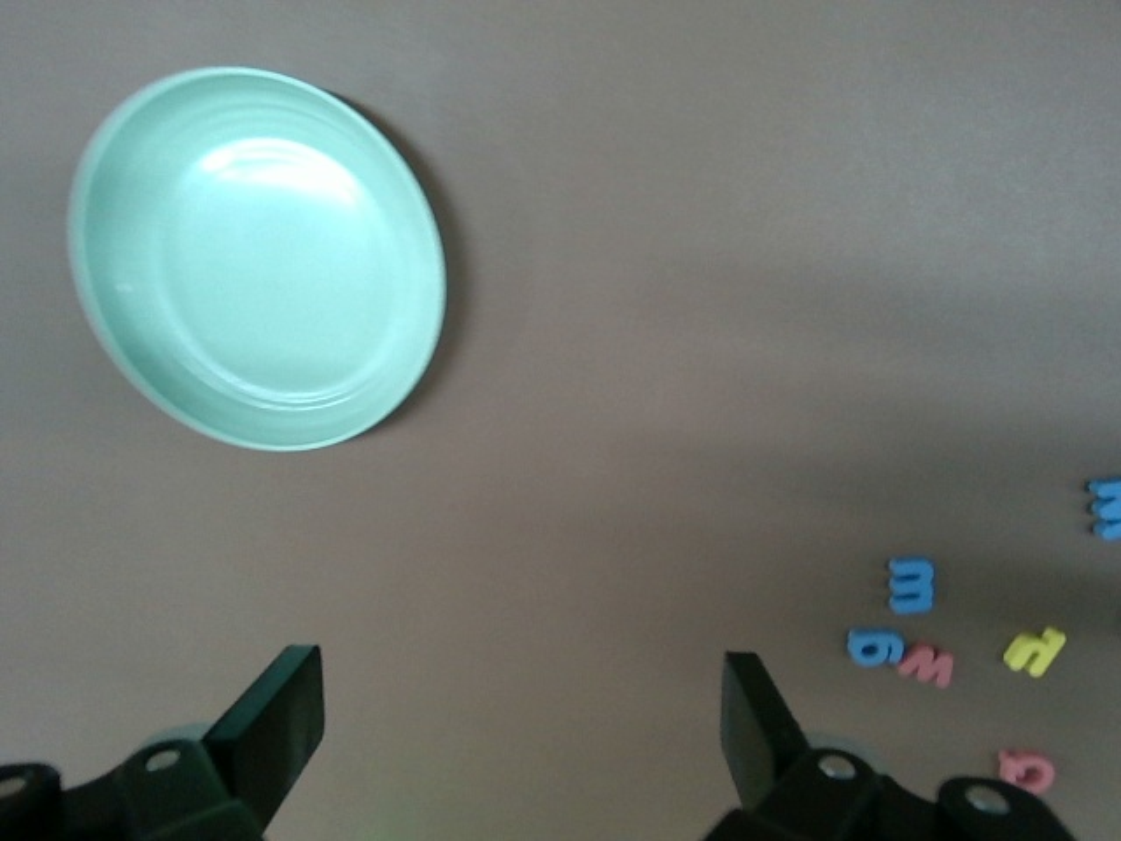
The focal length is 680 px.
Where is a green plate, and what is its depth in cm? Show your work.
Position in the image: (258, 258)
Opposite edges: (256, 70), (256, 447)
Size in pixels = 447 − 70 = 377 px
Physical size ≈ 19.7 cm
Depth = focal length × physical size ÷ size in pixels = 680 × 19.7 ÷ 377 = 35.5 cm
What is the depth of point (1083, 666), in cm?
44.7
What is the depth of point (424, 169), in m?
0.362
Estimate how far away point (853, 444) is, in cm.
40.2
